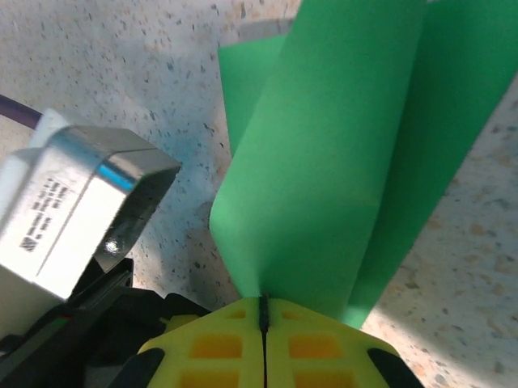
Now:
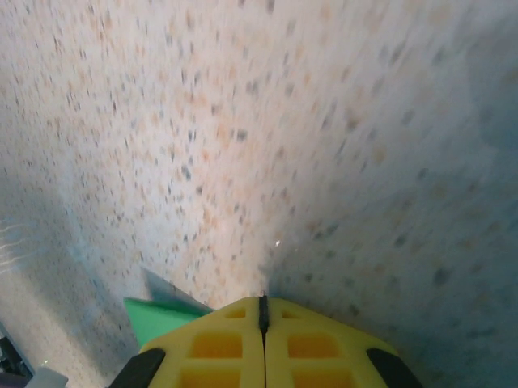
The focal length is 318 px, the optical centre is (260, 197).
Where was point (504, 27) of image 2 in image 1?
out of view
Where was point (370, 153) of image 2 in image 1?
out of view
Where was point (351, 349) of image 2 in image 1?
on the gripper
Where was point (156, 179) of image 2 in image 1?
out of view
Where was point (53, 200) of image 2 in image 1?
[105, 21]
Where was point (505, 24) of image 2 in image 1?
out of view
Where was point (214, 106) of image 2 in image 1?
out of view
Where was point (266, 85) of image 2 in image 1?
out of view
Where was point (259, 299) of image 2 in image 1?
on the gripper
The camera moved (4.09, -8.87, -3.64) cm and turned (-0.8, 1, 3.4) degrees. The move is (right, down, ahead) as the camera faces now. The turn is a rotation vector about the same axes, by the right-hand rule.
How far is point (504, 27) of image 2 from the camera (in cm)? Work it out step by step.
Same point in image 1: out of view, so can't triangulate
Depth ≈ 4.7 cm
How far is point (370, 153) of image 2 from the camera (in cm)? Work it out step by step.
Same point in image 1: out of view, so can't triangulate
Depth ≈ 6.5 cm
